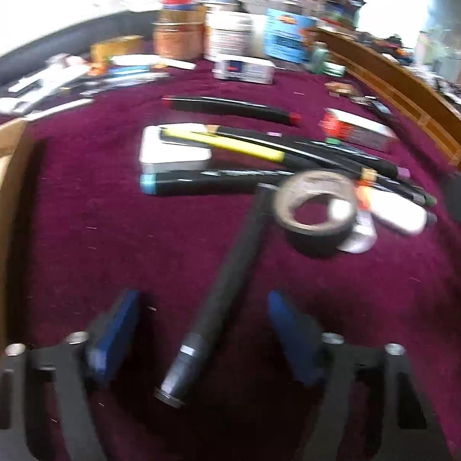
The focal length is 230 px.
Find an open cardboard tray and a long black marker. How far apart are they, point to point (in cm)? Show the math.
Open cardboard tray: at (6, 210), depth ~ 12.6 cm
Long black marker: at (238, 257), depth ~ 12.8 cm
Offset in the image plane ~ 16.8 cm
Depth offset = 12.8 - 12.6 = 0.2 cm
Total distance = sqrt(offset in the image plane**2 + depth offset**2) = sqrt(16.8**2 + 0.2**2) = 16.8 cm
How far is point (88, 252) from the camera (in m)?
0.139
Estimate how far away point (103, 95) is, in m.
0.269
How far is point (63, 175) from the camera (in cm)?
17.9
